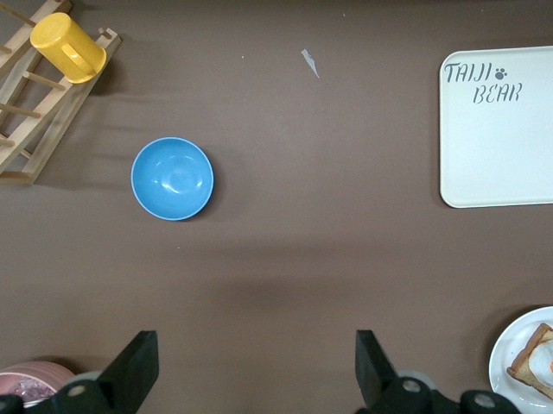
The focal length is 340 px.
(1) What distance is there between the blue bowl at (x=171, y=172) and the egg slice at (x=538, y=358)?
A. 24.6 cm
B. 72.4 cm
C. 42.2 cm
Solution: B.
(2) Is the breadth of the blue bowl smaller than 30 cm?
A. Yes
B. No
Solution: A.
(3) How far from the camera would you say the blue bowl is?
A. 35.7 cm
B. 22.0 cm
C. 57.9 cm
Solution: C.
